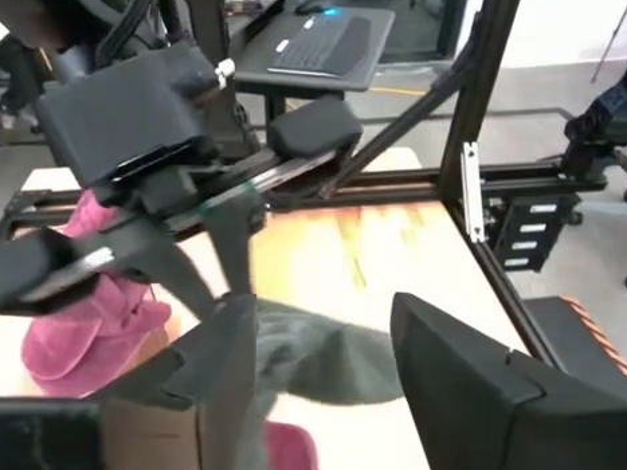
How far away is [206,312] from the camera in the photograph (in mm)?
207

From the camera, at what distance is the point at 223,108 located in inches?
24.15

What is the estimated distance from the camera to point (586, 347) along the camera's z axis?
57.52 inches

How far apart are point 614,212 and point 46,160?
287.1cm

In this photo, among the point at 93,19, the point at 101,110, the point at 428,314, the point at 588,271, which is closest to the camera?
the point at 428,314

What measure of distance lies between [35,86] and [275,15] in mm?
1338

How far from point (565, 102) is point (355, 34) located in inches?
91.38

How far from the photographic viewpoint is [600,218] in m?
2.017

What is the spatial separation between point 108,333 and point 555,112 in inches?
121.89

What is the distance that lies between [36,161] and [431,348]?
281.3 cm

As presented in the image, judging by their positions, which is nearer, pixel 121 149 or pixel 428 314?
pixel 428 314

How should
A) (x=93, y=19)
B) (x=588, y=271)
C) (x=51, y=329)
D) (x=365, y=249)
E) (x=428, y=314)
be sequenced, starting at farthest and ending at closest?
(x=588, y=271), (x=365, y=249), (x=51, y=329), (x=93, y=19), (x=428, y=314)

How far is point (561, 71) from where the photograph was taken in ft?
10.975

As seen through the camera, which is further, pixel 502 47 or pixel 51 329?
pixel 502 47

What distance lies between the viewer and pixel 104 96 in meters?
0.147

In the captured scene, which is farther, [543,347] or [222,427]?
[543,347]

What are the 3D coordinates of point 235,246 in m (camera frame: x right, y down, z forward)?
(-0.038, 0.006, 0.207)

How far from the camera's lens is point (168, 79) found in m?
0.154

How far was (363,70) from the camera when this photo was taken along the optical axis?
1027 millimetres

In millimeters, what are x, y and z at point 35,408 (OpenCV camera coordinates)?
(-22, 14, 33)

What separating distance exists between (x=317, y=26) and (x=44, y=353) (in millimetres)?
1148

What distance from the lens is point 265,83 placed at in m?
0.998

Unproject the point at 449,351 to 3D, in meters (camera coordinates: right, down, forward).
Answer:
(0.023, 0.020, 0.075)
